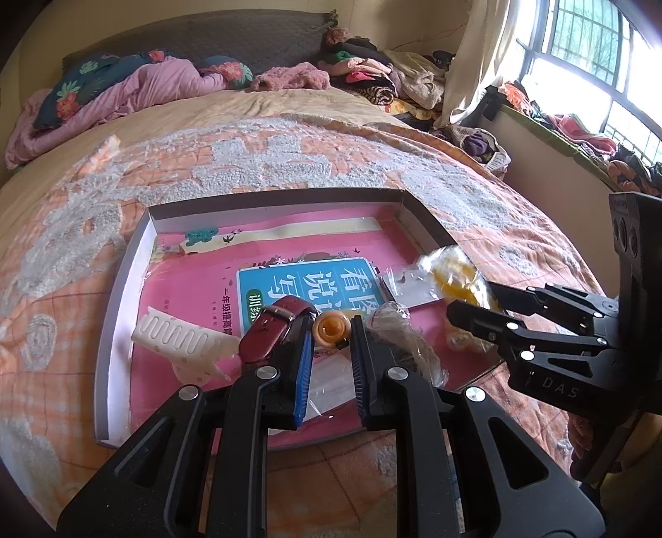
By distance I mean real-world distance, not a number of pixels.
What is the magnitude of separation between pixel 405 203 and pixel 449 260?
0.149 meters

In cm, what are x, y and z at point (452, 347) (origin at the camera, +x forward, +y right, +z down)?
(17.8, 9.6, 6.6)

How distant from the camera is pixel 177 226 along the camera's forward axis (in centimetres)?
23.6

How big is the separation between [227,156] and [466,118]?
1.686m

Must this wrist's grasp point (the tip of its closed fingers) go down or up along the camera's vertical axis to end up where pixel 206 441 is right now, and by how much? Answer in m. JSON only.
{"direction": "down", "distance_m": 0.019}

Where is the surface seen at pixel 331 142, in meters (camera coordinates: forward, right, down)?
(0.498, 0.003, -0.258)

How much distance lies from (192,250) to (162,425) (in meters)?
0.206

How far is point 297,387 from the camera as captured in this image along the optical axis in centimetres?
7.4

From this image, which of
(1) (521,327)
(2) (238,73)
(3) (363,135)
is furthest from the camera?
(2) (238,73)

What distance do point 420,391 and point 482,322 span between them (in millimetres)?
89

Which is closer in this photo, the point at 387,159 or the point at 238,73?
the point at 387,159

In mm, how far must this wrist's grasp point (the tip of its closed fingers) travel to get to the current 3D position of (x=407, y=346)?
59

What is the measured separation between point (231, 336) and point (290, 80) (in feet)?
4.504

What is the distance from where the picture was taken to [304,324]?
0.367 feet

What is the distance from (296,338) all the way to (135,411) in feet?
0.455

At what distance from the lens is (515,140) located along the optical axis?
4.076 ft

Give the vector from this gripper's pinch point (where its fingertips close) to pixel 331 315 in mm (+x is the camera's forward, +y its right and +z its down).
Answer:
(-14, 1, -11)

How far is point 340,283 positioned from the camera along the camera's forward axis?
0.220 metres

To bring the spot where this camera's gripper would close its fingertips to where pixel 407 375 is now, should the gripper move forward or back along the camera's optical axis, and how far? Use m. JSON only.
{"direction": "back", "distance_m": 0.055}

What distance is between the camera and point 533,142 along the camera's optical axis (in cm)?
111.6

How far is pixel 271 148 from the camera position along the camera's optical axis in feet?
1.420

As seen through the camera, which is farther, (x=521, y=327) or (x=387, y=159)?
(x=387, y=159)

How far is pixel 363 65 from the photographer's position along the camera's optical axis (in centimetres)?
117.1

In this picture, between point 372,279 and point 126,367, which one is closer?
point 126,367

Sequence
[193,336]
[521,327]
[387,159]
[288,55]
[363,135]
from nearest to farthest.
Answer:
[521,327], [193,336], [387,159], [363,135], [288,55]

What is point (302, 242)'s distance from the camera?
25.4 cm

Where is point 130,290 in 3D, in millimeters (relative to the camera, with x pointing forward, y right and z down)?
(162, -165, 22)
